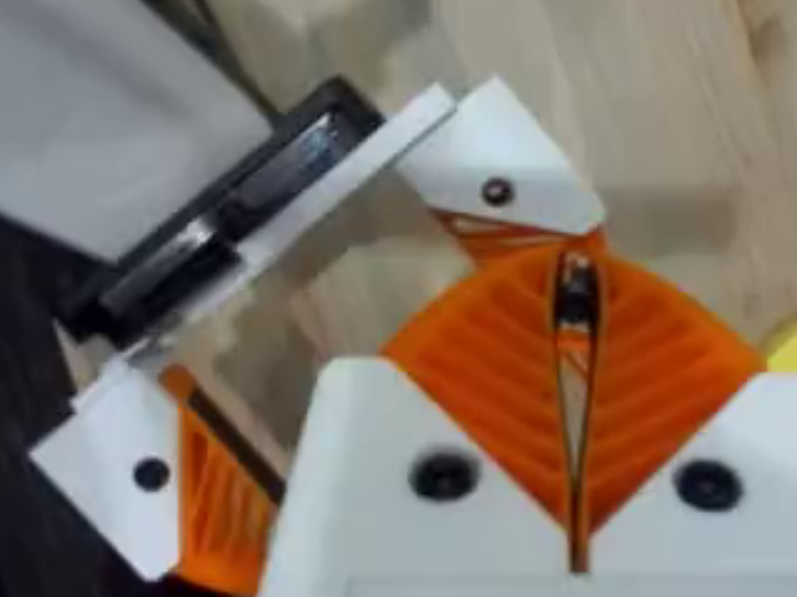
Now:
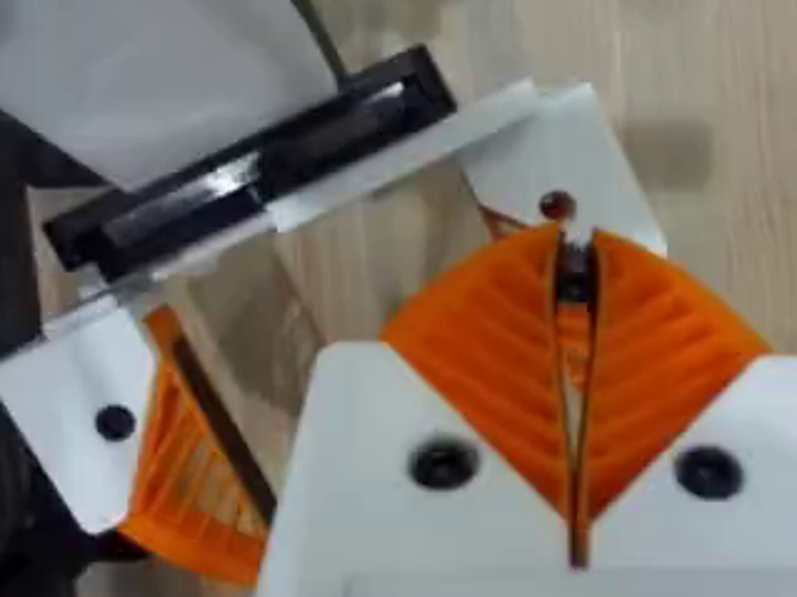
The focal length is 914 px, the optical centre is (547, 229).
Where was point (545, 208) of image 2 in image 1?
[490, 199]
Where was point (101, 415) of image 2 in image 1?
[138, 470]
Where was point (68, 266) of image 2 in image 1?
[79, 340]
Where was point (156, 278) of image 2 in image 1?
[165, 343]
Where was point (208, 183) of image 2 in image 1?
[182, 239]
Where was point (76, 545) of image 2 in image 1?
out of view
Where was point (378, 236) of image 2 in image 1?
[375, 280]
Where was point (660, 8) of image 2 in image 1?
[584, 11]
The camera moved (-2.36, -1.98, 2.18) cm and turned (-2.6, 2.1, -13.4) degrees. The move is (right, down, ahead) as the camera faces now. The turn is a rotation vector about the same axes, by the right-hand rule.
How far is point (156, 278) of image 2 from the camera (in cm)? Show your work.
Match in image 1: (165, 343)
Lens distortion: small
Corrected for the turn = (165, 343) rotated by (2.6, -2.1, 13.4) degrees = (115, 206)
Parallax in y = 206 - 278 = -72 px
Pixels from centre = 206 - 229 = -23 px
Depth = (focal length * move down - pixels from centre * move ahead) / parallax = (914 * (-1.98) - (-23) * 2.18) / (-72) = (-1809.72 - (-50.14)) / (-72) = -1759.58 / (-72) = 24.4 cm
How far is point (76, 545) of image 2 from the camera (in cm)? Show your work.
Match in image 1: out of view, so can't triangulate
Estimated depth ~ 37.1 cm
